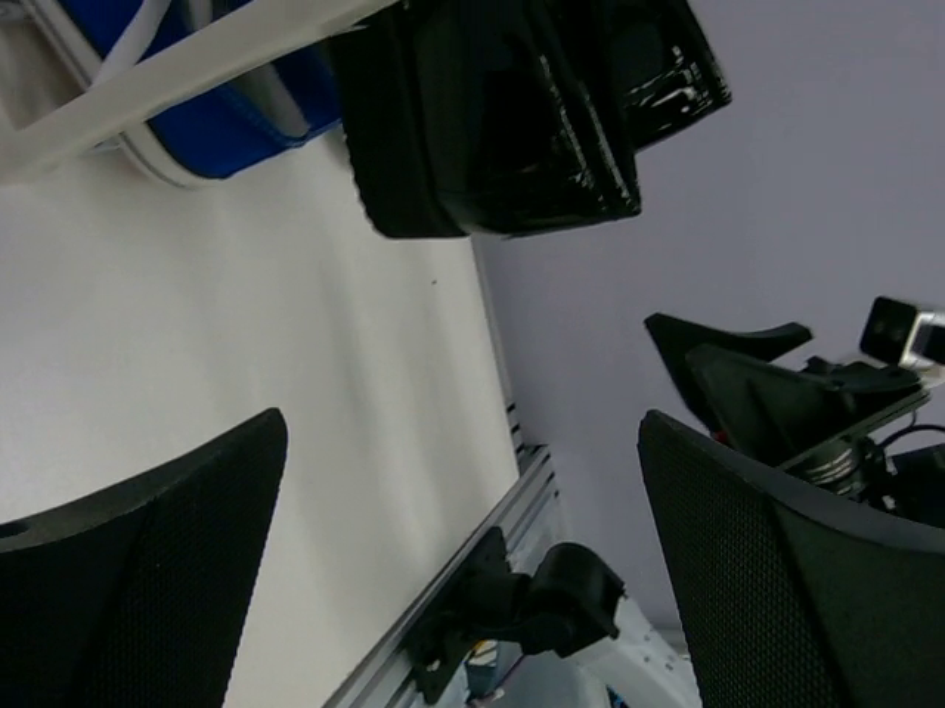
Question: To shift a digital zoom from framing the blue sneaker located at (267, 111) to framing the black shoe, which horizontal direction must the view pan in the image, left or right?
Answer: right

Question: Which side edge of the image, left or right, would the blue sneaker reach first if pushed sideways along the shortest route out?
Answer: left

